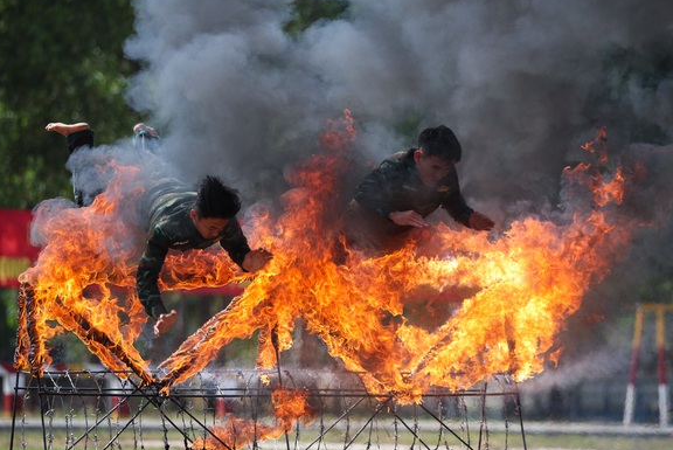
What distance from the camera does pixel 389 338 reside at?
1764 centimetres

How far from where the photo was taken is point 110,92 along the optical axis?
161ft

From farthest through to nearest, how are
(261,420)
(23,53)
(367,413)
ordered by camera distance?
(23,53) → (367,413) → (261,420)

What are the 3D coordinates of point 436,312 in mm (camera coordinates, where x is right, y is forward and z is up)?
(1060, 23019, -929)

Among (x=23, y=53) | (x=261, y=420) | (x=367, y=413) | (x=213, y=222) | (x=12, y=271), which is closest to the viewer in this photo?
(x=213, y=222)

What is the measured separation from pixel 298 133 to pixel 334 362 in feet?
9.83

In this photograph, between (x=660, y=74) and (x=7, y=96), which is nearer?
(x=660, y=74)

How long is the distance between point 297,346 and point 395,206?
7327mm

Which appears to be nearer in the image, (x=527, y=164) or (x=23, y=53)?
(x=527, y=164)

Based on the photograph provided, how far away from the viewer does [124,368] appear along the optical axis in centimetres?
1777

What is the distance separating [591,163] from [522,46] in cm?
160

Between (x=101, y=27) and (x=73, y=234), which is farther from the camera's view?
(x=101, y=27)

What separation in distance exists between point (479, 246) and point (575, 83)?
342 cm

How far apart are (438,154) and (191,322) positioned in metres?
51.6

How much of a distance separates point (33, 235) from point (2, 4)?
32.3 m

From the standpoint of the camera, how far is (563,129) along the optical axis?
23043 mm

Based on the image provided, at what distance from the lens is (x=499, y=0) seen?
2212 cm

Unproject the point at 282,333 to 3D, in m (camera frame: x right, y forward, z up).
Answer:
(-0.45, 18.05, -0.90)

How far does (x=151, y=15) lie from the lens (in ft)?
86.2

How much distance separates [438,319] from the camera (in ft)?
77.5

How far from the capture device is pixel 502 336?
1793 centimetres

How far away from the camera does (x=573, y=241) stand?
733 inches

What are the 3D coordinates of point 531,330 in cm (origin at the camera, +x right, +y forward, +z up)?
(160, 1786, -87)
